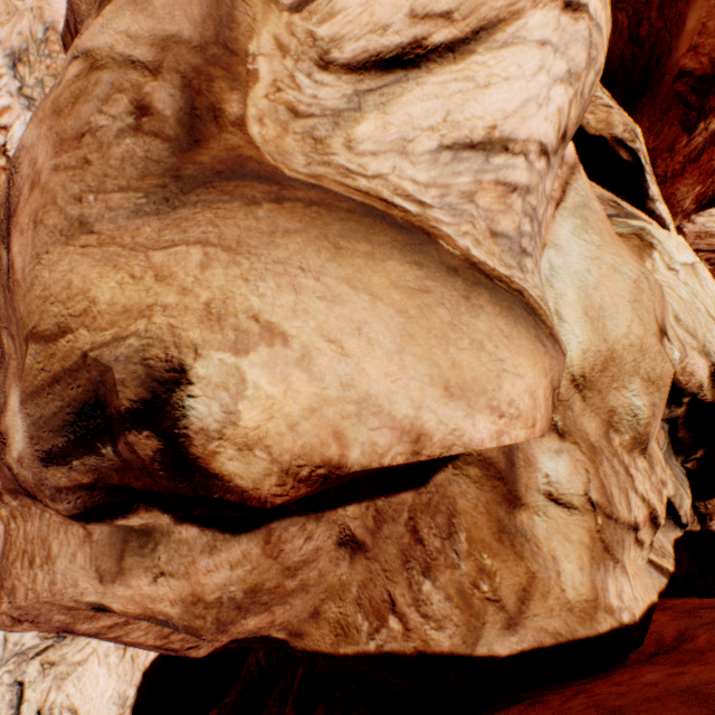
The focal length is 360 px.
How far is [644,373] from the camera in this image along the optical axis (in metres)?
5.27

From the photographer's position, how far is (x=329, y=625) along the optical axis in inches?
204

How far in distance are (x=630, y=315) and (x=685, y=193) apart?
35.8ft

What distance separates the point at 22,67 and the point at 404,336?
88.1 ft

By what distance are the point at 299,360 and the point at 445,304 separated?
1419 millimetres

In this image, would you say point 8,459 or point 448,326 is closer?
point 448,326

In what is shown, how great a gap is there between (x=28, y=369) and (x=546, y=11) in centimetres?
717

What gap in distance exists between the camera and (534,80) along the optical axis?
3.94 meters

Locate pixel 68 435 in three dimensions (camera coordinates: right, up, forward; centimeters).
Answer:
(-332, -89, 411)

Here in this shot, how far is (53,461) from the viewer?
4.39m

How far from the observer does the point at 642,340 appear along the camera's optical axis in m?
5.11

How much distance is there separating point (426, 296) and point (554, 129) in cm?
266

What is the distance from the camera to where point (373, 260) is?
11.2 ft

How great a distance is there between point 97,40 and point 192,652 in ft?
36.9

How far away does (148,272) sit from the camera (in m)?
3.45

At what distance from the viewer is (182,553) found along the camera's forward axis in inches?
205

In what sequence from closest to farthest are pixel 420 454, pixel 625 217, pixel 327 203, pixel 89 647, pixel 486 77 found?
pixel 420 454 < pixel 327 203 < pixel 486 77 < pixel 625 217 < pixel 89 647

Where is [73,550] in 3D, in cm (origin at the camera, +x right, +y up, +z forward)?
(-438, -297, 550)

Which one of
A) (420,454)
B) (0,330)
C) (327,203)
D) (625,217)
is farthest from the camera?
(625,217)

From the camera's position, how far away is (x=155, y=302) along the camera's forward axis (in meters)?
3.21

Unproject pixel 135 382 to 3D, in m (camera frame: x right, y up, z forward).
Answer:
(-1.77, -0.20, 2.86)

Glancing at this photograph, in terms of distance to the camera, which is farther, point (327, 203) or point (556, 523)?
point (556, 523)

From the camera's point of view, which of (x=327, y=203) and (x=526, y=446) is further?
(x=526, y=446)
